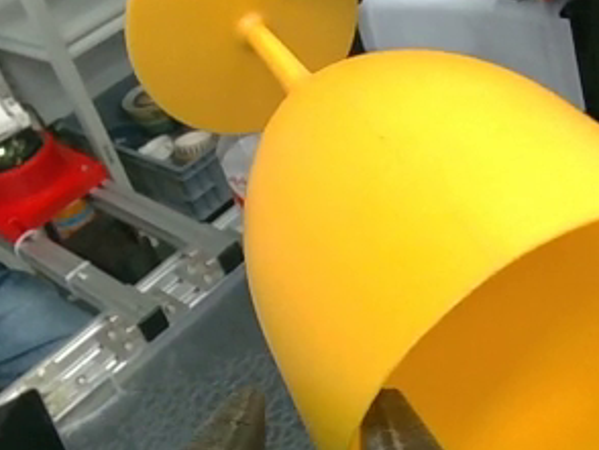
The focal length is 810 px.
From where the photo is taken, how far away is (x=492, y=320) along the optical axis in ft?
0.593

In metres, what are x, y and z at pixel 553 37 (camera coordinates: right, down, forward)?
(0.119, -0.087, 0.377)

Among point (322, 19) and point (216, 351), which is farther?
point (216, 351)

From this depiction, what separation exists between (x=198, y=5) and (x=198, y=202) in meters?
2.029

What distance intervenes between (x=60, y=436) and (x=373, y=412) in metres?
0.700

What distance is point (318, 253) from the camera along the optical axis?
13.9 cm

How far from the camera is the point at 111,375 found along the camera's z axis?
810mm

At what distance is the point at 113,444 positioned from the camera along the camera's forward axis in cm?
73.8

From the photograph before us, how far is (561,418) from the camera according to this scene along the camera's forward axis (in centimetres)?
17.3

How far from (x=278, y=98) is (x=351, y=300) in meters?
0.145

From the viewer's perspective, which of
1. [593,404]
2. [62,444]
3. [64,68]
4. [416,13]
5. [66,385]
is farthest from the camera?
[64,68]

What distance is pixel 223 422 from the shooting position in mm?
120

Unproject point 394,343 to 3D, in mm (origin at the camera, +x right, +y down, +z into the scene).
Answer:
(14, 17, 115)

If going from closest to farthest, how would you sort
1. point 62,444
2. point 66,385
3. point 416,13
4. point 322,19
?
point 322,19 < point 416,13 < point 62,444 < point 66,385

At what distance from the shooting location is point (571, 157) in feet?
0.400

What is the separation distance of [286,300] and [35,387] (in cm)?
74.4

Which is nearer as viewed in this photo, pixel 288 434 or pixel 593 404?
pixel 593 404

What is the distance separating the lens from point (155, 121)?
8.245 feet

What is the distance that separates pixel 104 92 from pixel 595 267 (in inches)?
102.24

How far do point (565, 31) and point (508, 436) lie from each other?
24.6cm

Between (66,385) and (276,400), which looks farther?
(66,385)

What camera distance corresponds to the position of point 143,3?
0.776 feet

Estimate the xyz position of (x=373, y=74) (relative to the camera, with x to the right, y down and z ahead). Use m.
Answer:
(0.015, -0.029, 0.158)
